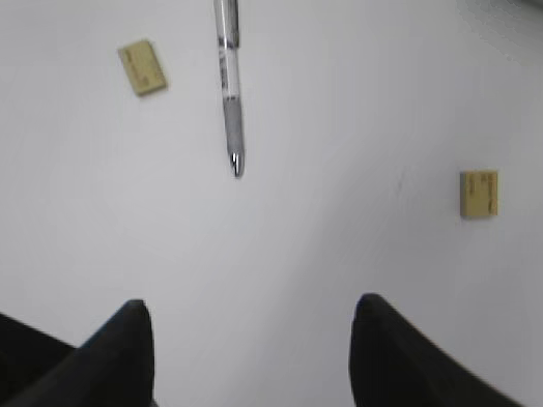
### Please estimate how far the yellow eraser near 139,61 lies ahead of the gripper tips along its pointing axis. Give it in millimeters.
245 millimeters.

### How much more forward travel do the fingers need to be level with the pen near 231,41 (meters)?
0.25 meters.

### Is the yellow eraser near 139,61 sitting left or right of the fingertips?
Left.

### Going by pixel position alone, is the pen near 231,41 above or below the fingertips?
Above.

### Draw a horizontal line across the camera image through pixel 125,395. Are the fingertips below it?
No.

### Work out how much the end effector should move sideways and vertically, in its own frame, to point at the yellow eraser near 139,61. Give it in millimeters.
68 millimeters left, then 36 millimeters up.

